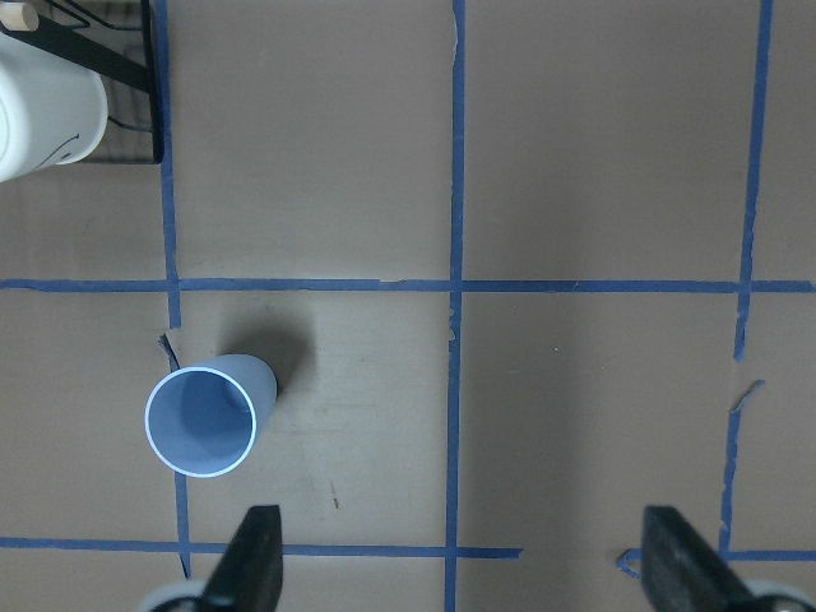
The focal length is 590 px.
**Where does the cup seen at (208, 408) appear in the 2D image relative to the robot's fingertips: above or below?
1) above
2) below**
1

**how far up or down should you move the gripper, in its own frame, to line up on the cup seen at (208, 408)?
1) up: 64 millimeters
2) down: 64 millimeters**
2

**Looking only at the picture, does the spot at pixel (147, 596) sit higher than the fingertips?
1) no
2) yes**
1

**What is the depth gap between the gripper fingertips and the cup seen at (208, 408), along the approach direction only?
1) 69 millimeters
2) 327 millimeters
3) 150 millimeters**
2

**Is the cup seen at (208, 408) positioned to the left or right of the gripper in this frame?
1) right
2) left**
2

